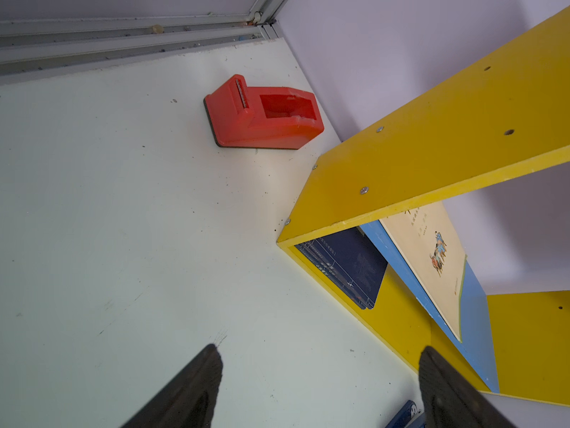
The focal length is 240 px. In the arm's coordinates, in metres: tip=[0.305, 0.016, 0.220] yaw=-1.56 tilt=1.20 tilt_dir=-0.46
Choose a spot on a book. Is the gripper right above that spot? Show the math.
Book: pixel (345, 256)
Where the gripper would land: (145, 358)
Error right in the picture ≈ 0.224 m
Error up in the picture ≈ 0.137 m
Picture right, in the arm's axes = (cos(yaw), sin(yaw)) = (cos(-1.56), sin(-1.56)) = (0.011, -1.000)
Picture up, in the arm's axes = (-sin(yaw), cos(yaw)) = (1.000, 0.011)
Move = error right * picture right + error up * picture up = 0.224 * (0.011, -1.000) + 0.137 * (1.000, 0.011) = (0.139, -0.222) m
Goal = tip + move = (0.305, 0.016) + (0.139, -0.222) = (0.444, -0.206) m
Length of the move = sqrt(0.139^2 + (-0.222)^2) = 0.262 m
Lined up (within 0.02 m)? 0.262 >= 0.02, so no
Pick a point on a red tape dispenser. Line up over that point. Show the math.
Red tape dispenser: pixel (257, 118)
Where the gripper would land: (145, 358)
Error right in the picture ≈ 0.024 m
Error up in the picture ≈ 0.248 m
Picture right, in the arm's axes = (cos(yaw), sin(yaw)) = (cos(-1.56), sin(-1.56)) = (0.011, -1.000)
Picture up, in the arm's axes = (-sin(yaw), cos(yaw)) = (1.000, 0.011)
Move = error right * picture right + error up * picture up = 0.024 * (0.011, -1.000) + 0.248 * (1.000, 0.011) = (0.248, -0.021) m
Goal = tip + move = (0.305, 0.016) + (0.248, -0.021) = (0.553, -0.005) m
Length of the move = sqrt(0.248^2 + (-0.021)^2) = 0.249 m
Lined up to begin with (within 0.02 m)? 0.249 >= 0.02, so no
